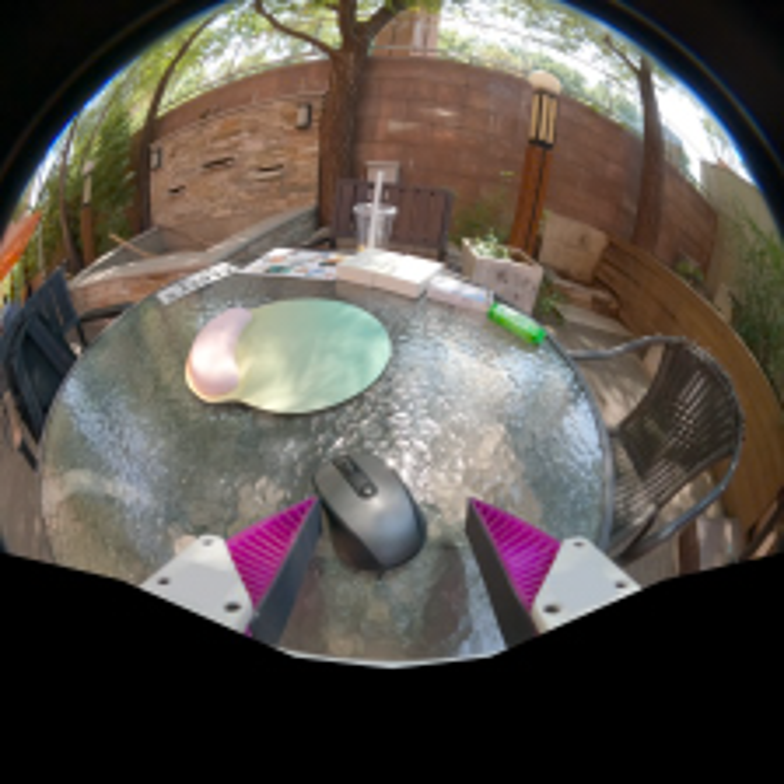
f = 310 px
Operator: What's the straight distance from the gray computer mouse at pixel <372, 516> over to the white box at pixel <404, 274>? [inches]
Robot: 15.8 in
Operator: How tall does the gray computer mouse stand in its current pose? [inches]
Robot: 1.3 in
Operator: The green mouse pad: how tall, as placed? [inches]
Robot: 0.9 in
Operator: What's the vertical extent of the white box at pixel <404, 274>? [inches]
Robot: 1.1 in
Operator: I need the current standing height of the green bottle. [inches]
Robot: 0.7 in
